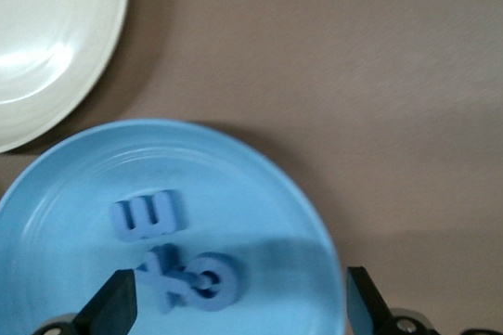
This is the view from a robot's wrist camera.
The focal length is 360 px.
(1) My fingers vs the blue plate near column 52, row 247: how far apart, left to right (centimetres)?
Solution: 11.0 cm to the left
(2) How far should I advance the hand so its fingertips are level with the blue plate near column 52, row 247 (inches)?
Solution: about 1.5 in
